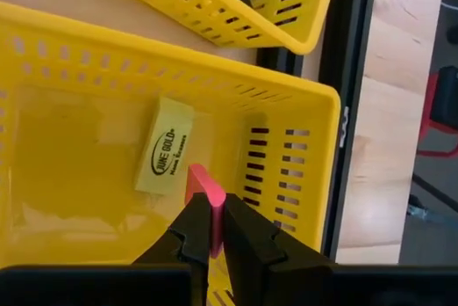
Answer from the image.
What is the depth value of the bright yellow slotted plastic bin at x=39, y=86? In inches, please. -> 5.1 in.
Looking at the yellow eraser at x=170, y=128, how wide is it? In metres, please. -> 0.020 m.
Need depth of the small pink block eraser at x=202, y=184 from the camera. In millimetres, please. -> 111 mm.
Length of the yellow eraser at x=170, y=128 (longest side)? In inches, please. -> 1.9 in.
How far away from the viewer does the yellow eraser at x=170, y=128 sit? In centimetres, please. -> 14.7 cm.
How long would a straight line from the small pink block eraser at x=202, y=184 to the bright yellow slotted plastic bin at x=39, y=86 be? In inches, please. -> 3.4 in.
